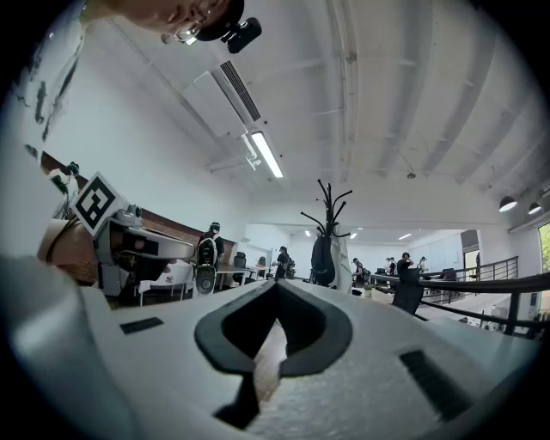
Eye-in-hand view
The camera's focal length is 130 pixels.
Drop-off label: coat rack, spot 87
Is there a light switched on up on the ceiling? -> Yes, a bright one.
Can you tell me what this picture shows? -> A fisheye view from a gripper shows a large white room with a coat rack, a black railing, a square black-and-white marker and several people, one of them leaning in close at the top left.
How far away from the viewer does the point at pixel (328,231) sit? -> 0.84 m.
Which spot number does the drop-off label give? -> The label gives spot 87.
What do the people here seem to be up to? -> Someone close by seems to be holding or handling the gripper while other people stand around the room, but the exact task isn't clear.
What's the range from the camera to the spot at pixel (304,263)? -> 5.94 m.
